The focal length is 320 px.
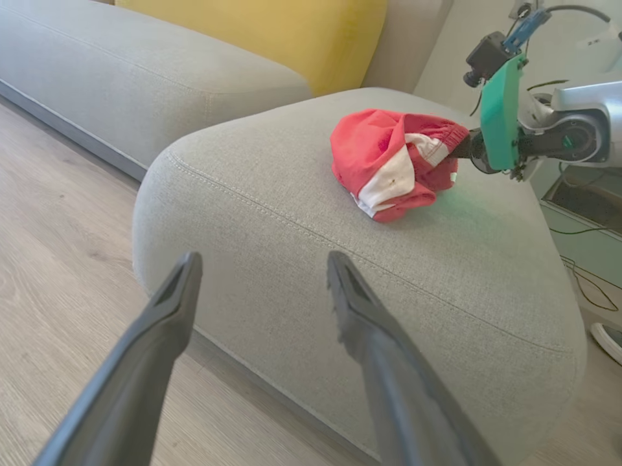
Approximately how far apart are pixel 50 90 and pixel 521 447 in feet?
3.83

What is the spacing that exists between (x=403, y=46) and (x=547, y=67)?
52.5 centimetres

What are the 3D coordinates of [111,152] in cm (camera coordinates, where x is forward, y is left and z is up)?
(76.3, 52.1, 21.2)

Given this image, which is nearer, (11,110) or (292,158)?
(292,158)

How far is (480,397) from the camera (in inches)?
11.82

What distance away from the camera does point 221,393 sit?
48.6 cm

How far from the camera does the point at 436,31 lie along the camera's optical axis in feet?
3.60

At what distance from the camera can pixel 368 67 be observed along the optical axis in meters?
1.18

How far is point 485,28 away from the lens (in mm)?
1172

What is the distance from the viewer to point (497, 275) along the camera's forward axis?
32.4 cm

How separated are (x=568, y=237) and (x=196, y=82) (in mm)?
1388

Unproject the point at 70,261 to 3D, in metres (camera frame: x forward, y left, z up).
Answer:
(0.573, 0.476, -0.057)

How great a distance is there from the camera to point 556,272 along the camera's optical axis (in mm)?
362

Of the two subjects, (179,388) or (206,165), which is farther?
(179,388)

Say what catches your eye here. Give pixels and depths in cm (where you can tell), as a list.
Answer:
- yellow cushion (275, 32): 100.0 cm
- grey seat (475, 272): 32.0 cm
- cable (582, 287)

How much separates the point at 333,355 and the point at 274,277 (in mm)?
101

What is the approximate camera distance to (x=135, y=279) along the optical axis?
1.933ft

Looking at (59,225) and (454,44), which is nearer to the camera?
(59,225)
